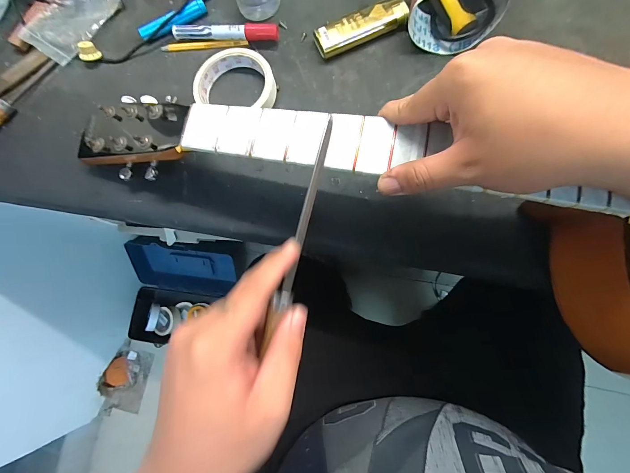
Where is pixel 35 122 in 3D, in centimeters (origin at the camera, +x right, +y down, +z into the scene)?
(-34.4, -14.0, 35.1)

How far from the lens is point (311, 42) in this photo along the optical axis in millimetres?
349

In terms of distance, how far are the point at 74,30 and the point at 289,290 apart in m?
0.448

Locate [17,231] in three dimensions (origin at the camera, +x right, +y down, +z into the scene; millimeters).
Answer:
(-729, -12, 699)

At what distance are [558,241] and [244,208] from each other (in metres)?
0.306

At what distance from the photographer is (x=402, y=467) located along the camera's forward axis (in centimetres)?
26.8

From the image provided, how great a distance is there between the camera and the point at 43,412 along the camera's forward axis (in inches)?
33.20

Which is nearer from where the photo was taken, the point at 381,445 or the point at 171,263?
the point at 381,445

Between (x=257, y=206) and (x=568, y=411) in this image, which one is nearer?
(x=257, y=206)

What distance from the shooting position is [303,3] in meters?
0.362

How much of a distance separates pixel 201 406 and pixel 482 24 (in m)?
0.439

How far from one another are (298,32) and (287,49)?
0.028 meters

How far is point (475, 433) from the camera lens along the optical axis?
303 millimetres

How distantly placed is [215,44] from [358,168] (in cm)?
27.9

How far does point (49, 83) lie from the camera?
36.4 cm

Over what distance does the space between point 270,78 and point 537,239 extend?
0.325 meters

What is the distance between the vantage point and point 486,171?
17.4 cm

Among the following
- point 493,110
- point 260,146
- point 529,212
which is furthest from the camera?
point 529,212

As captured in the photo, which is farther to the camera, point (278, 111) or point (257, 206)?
point (257, 206)

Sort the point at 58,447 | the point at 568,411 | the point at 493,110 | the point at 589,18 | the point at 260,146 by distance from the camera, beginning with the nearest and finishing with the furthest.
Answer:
the point at 493,110 → the point at 260,146 → the point at 589,18 → the point at 568,411 → the point at 58,447

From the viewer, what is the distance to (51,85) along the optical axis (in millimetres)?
363

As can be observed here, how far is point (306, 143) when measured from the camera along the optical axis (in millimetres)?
236

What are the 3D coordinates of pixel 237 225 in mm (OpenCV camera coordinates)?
(-85, -13, 314)
